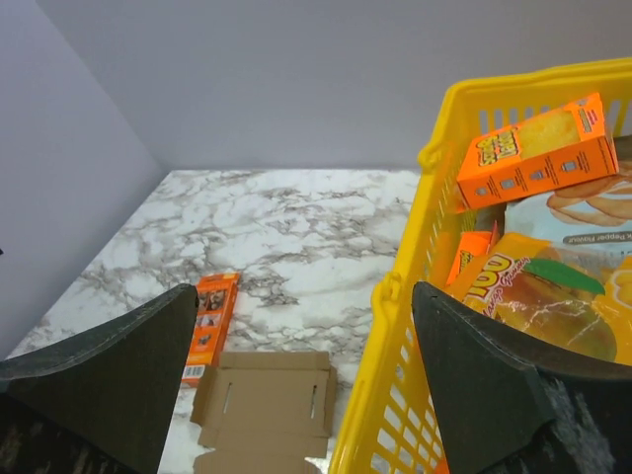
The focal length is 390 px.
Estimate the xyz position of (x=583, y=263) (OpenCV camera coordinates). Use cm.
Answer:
(18.6, 1.7, 27.0)

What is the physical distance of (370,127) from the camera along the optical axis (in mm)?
718

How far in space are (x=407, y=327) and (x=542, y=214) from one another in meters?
0.188

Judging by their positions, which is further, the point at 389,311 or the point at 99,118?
the point at 99,118

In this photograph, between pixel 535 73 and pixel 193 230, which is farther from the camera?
pixel 193 230

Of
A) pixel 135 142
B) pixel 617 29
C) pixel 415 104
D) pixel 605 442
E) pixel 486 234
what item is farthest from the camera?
pixel 135 142

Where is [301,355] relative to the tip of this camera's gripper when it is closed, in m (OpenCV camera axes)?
(-0.018, 0.144, 0.393)

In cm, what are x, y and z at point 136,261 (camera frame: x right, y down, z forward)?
(-38.4, 4.7, 81.5)

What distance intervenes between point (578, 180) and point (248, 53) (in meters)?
0.564

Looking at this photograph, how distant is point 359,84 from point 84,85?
635 millimetres

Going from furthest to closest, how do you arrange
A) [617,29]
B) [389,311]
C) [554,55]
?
1. [554,55]
2. [617,29]
3. [389,311]

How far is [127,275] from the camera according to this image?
2.598 ft

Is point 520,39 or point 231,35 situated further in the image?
point 231,35

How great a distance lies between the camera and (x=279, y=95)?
2.403ft

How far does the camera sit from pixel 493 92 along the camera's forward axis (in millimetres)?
432

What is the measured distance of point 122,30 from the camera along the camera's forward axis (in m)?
0.742

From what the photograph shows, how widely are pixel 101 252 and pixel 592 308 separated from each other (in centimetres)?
93.7

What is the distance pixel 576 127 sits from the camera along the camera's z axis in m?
0.365

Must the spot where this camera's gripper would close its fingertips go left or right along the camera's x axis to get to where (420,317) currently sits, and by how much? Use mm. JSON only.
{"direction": "right", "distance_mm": 42}

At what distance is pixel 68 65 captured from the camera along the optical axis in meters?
0.827

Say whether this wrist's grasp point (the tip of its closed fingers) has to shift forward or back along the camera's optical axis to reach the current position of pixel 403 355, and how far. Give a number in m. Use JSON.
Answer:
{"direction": "forward", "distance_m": 0.136}

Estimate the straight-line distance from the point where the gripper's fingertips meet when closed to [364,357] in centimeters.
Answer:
12.3

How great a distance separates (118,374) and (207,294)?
0.575 meters

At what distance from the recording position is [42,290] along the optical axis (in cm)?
81.6

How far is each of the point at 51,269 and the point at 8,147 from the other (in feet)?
0.847

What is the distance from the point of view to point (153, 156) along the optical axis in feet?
3.400

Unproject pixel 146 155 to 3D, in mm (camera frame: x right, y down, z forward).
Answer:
(-453, -220, 1017)
